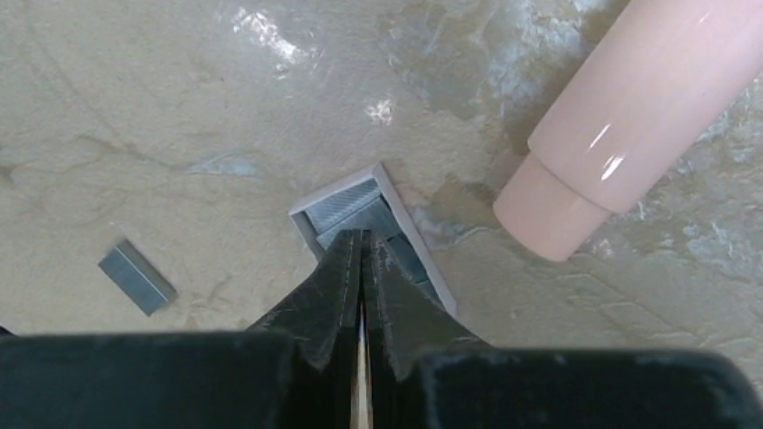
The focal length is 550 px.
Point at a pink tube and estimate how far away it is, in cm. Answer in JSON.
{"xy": [713, 14], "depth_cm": 11.3}
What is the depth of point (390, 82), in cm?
15.9
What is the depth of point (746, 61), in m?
0.12
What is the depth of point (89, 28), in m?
0.17
